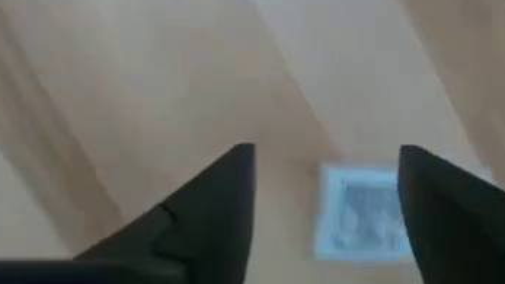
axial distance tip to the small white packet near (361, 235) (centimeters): 4
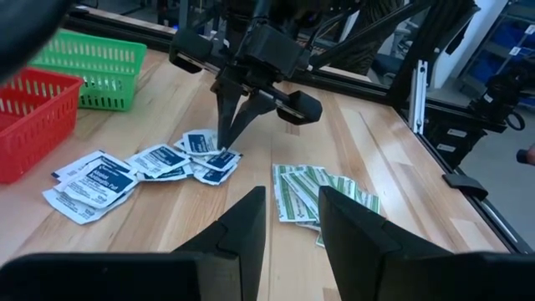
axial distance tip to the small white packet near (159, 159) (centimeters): 17
